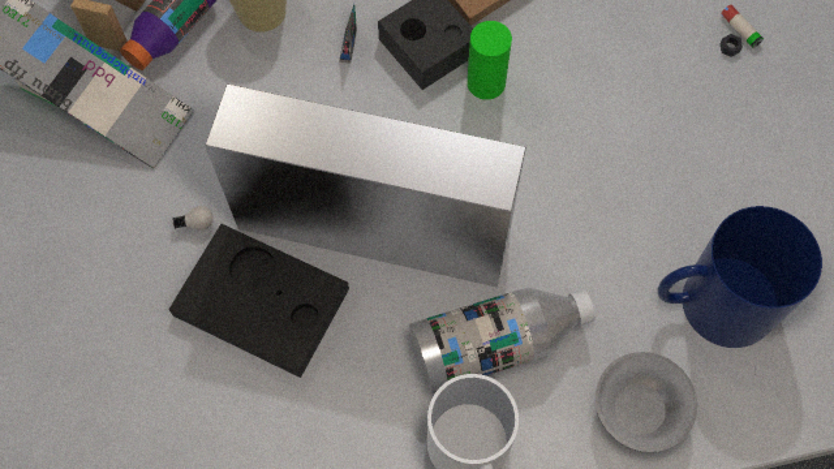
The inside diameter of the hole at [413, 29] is 27 millimetres.
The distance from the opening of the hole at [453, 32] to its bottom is 4 millimetres.
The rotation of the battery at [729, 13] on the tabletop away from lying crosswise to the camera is 56°.
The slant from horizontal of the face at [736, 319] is 89°.
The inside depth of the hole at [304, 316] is 12 millimetres.
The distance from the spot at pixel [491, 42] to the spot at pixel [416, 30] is 116 millimetres.
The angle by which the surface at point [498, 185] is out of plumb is 90°.
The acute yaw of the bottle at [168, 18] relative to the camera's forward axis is 34°.
